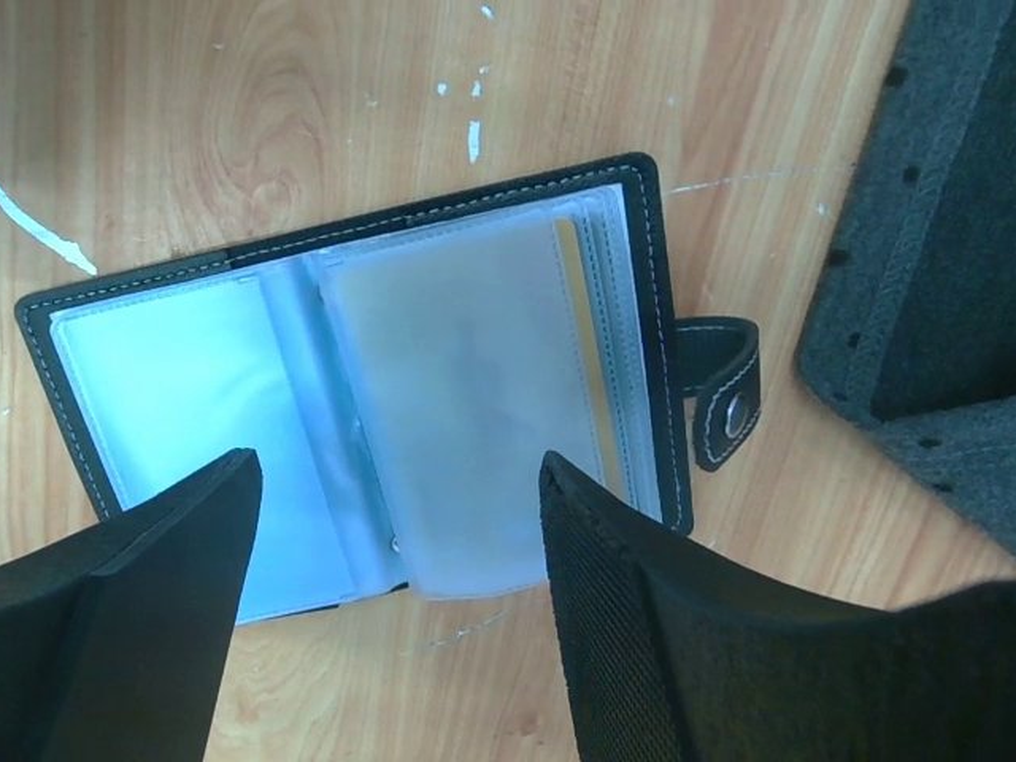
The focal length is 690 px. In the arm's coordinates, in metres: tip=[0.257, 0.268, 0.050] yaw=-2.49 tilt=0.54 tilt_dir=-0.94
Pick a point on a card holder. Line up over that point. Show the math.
Card holder: at (423, 342)
Where the gripper would land: (393, 437)
Gap right in the image ≈ 0.007 m
Gap up in the image ≈ 0.024 m
Image right, in the arm's axes = (cos(yaw), sin(yaw)) = (cos(-2.49), sin(-2.49)) = (-0.795, -0.606)
Image up, in the arm's axes = (-sin(yaw), cos(yaw)) = (0.606, -0.795)
Move = gap right × image right + gap up × image up = 0.007 × (-0.795, -0.606) + 0.024 × (0.606, -0.795) = (0.009, -0.023) m
New position = tip + move = (0.257, 0.268) + (0.009, -0.023) = (0.266, 0.245) m
Distance to move = √(0.009² + (-0.023)²) = 0.025 m
Lined up to begin with (within 0.02 m)? 0.025 ≥ 0.02, so no
